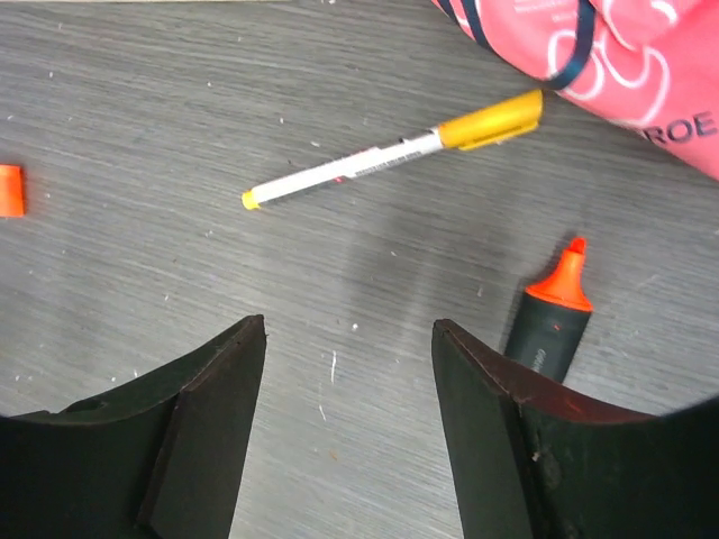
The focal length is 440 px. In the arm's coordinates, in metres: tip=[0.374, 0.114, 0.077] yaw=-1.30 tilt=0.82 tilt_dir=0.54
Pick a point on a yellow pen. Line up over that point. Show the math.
Yellow pen: at (515, 117)
Spot straight below the gripper: (388, 300)
Offset right in the image ≈ 0.055 m
Offset up in the image ≈ 0.077 m
Image right, in the arm's axes = (cos(yaw), sin(yaw)) = (cos(-1.30), sin(-1.30)) = (0.267, -0.964)
Image up, in the arm's axes = (-sin(yaw), cos(yaw)) = (0.964, 0.267)
Move = offset right · image right + offset up · image up = 0.055 · (0.267, -0.964) + 0.077 · (0.964, 0.267) = (0.089, -0.032) m
Target = tip + move = (0.374, 0.114) + (0.089, -0.032) = (0.463, 0.082) m
Distance to move = √(0.089² + (-0.032)²) = 0.095 m
Already lined up (within 0.02 m)? 0.095 ≥ 0.02, so no
